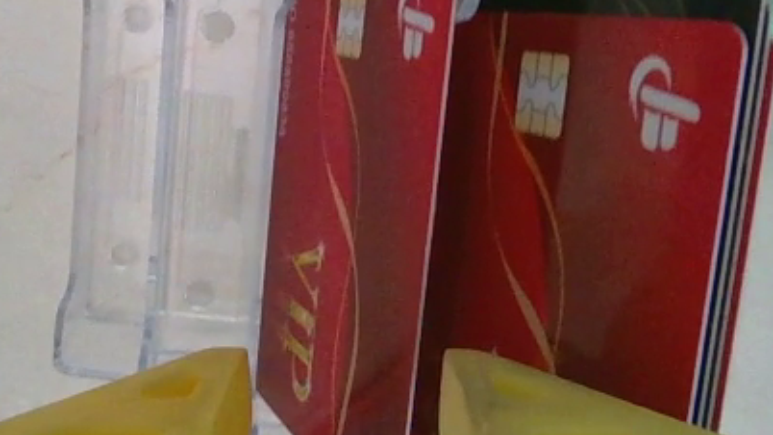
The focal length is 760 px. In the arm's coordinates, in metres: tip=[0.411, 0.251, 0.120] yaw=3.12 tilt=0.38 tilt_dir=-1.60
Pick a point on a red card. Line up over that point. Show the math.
Red card: at (360, 231)
Where the gripper would land: (347, 363)
Error right in the picture ≈ 0.002 m
Error up in the picture ≈ 0.017 m
Picture right, in the arm's axes = (cos(yaw), sin(yaw)) = (cos(3.12), sin(3.12)) = (-1.000, 0.022)
Picture up, in the arm's axes = (-sin(yaw), cos(yaw)) = (-0.022, -1.000)
Move = error right · picture right + error up · picture up = 0.002 · (-1.000, 0.022) + 0.017 · (-0.022, -1.000) = (-0.002, -0.017) m
Goal = tip + move = (0.411, 0.251) + (-0.002, -0.017) = (0.409, 0.234) m
Distance to move = √((-0.002)² + (-0.017)²) = 0.017 m
Lined up already (within 0.02 m)? 0.017 < 0.02, so yes
